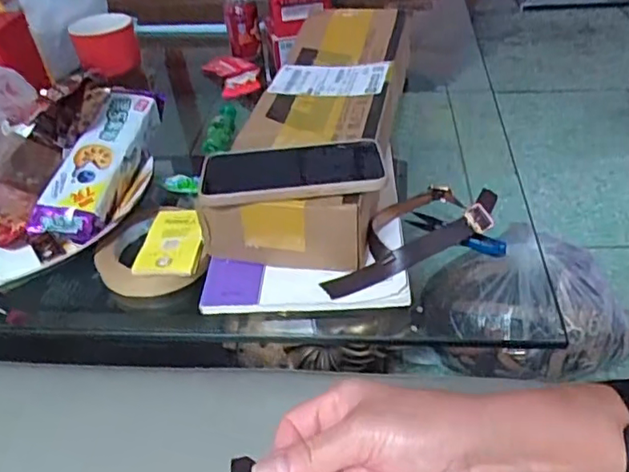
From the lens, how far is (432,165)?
150.8cm

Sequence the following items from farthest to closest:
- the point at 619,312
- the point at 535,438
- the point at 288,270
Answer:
the point at 619,312
the point at 288,270
the point at 535,438

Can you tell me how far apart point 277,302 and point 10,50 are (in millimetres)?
490

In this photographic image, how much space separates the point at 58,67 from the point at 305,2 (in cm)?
43.5

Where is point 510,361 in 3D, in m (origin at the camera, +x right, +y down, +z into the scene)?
(0.298, 0.190, 0.878)

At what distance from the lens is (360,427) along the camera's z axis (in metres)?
0.286

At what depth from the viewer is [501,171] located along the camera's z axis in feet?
4.602

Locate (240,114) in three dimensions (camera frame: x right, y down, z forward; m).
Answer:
(-0.137, -0.225, 1.084)

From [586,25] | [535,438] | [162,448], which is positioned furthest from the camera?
[586,25]

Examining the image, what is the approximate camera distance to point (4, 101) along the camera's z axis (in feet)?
2.007

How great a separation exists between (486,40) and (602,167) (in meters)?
1.080

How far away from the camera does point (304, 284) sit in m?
0.508

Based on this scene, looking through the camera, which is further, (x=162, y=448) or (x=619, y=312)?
(x=619, y=312)

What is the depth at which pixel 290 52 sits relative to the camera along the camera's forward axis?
2.882 feet

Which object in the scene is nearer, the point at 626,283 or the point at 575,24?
the point at 626,283

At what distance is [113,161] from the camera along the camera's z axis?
584 millimetres

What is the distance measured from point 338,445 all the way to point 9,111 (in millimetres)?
525

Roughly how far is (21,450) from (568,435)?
1.347 ft

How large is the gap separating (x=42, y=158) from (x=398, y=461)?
469mm

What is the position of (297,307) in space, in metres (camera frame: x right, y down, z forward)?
(-0.014, 0.060, 0.485)

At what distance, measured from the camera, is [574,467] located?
0.277 metres

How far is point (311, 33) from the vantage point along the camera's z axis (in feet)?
2.891
